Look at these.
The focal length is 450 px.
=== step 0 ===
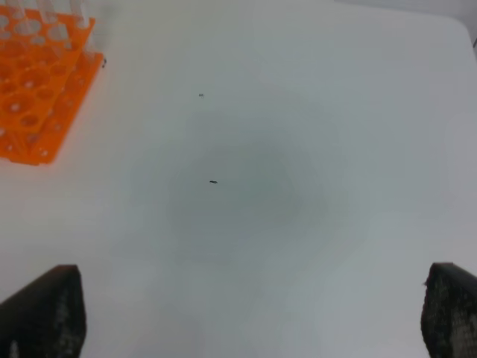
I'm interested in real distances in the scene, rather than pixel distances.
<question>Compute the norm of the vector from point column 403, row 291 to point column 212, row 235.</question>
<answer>6.9 inches</answer>
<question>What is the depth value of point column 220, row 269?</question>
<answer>15.7 inches</answer>
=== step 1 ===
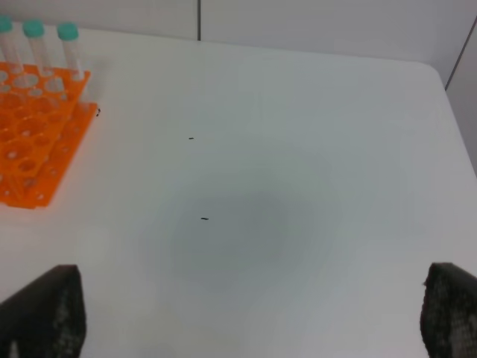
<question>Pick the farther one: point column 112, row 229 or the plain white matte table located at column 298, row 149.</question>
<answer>The plain white matte table located at column 298, row 149</answer>
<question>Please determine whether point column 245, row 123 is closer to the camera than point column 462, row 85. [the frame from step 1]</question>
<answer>Yes</answer>
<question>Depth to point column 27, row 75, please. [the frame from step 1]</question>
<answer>19.9 inches</answer>
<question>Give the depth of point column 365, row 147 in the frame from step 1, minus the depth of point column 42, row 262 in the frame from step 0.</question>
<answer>6.5 inches</answer>
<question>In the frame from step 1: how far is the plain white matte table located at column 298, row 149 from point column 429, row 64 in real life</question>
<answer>11.3 inches</answer>
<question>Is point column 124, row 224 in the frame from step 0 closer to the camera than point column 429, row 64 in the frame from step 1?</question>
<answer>Yes</answer>
